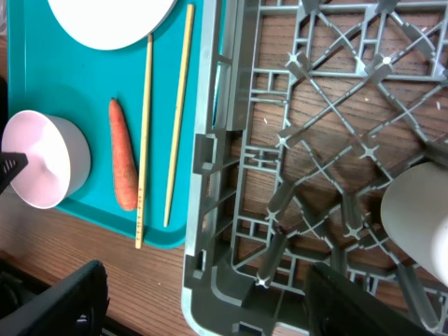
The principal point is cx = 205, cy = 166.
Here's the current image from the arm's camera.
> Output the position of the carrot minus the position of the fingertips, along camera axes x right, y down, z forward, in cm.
(-9.1, -3.8, 24.8)
